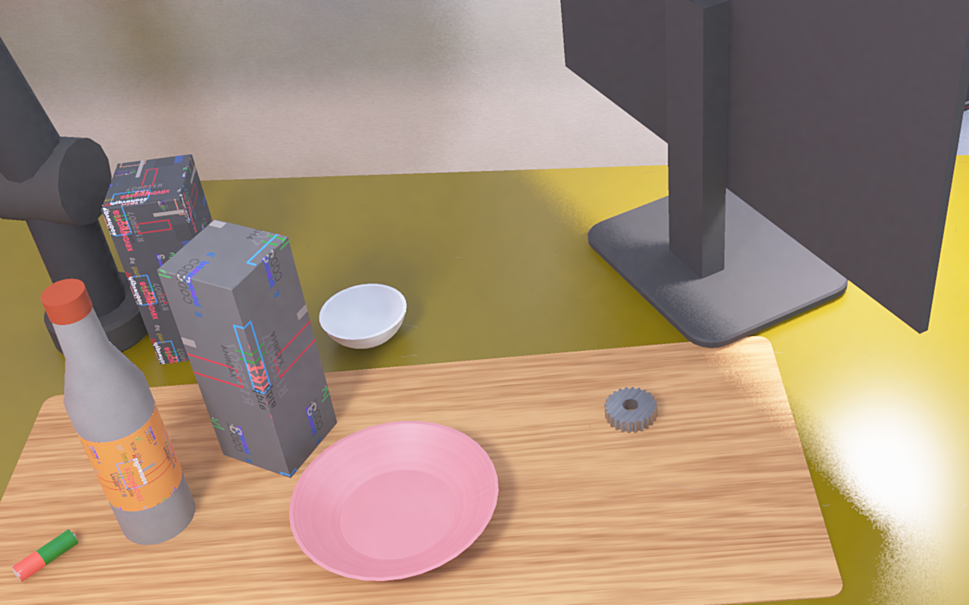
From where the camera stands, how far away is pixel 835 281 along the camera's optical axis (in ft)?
3.474

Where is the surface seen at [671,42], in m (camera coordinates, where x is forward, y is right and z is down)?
(0.981, 0.158, -0.220)

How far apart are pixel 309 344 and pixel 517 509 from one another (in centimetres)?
21.2

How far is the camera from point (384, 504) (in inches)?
36.06

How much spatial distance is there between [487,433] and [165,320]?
1.053 ft

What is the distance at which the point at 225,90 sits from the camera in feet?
4.673

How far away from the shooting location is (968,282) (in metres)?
1.055

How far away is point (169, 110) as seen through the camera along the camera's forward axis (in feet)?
4.765

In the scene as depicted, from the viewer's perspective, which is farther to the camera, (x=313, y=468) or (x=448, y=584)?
(x=313, y=468)

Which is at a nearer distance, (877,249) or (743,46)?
(877,249)

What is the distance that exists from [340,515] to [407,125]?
643mm

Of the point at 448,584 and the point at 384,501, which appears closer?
the point at 448,584

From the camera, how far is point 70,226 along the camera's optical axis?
104.1 centimetres

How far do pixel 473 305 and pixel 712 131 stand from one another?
0.918ft

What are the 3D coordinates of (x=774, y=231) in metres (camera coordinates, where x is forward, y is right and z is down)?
(1.129, 0.282, -0.070)

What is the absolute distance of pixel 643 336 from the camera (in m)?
1.046

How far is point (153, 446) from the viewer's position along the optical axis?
86.8 cm
